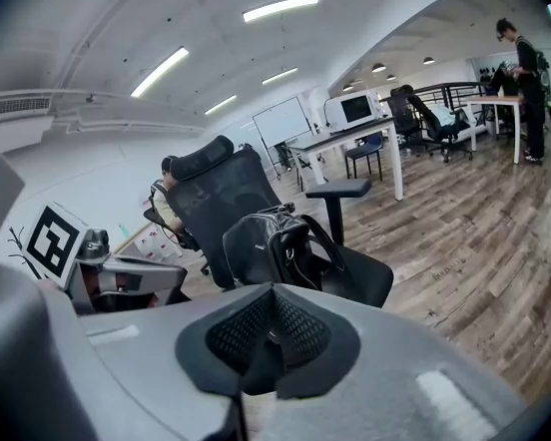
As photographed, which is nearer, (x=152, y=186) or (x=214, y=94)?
(x=152, y=186)

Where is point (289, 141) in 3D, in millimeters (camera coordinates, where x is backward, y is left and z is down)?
(-3265, -343, -1861)

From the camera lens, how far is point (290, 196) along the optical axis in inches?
97.26

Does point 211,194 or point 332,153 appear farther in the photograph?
point 332,153

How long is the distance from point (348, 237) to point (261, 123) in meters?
3.246

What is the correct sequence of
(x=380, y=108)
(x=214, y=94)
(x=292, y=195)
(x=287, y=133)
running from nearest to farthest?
1. (x=380, y=108)
2. (x=292, y=195)
3. (x=287, y=133)
4. (x=214, y=94)

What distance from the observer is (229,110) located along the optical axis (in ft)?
13.752

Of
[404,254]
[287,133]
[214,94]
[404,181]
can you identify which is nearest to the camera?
[404,254]

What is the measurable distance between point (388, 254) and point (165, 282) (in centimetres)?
110.9

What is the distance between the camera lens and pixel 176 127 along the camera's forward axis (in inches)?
132.99

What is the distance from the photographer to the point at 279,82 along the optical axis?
3884 mm

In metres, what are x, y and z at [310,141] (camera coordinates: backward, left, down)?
(-1.152, -0.299, -0.663)

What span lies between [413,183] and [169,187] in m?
2.416

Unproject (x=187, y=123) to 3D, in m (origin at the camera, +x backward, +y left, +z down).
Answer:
(-3.845, 2.813, -3.067)

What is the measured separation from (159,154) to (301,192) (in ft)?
12.161

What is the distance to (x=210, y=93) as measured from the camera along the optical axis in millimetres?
3651

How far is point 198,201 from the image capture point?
65.8 centimetres

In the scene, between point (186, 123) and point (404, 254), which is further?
point (186, 123)

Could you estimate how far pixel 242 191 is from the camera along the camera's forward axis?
0.705 metres

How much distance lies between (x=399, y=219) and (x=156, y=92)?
17.538ft

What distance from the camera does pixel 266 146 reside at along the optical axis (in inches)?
133.42

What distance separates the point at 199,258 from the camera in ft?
6.454

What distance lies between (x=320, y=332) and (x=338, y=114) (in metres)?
1.221
